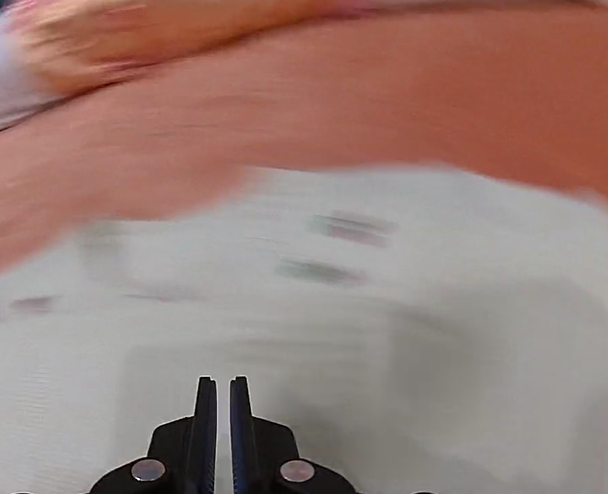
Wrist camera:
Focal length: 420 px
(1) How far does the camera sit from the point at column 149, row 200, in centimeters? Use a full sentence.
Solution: The distance between the lens and the point at column 149, row 200 is 35.0 cm.
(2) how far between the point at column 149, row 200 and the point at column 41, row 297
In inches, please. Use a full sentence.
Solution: Taking depth into account, the point at column 149, row 200 and the point at column 41, row 297 are 5.0 in apart.
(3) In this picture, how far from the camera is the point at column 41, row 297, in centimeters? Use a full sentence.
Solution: The depth of the point at column 41, row 297 is 27.5 cm.
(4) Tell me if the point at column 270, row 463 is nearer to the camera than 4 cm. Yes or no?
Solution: no
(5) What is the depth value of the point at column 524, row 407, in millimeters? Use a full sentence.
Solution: From the viewpoint of this photo, the point at column 524, row 407 is 150 mm away.
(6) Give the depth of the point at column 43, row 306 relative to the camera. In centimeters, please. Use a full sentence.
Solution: In camera coordinates, the point at column 43, row 306 has a depth of 26.6 cm.
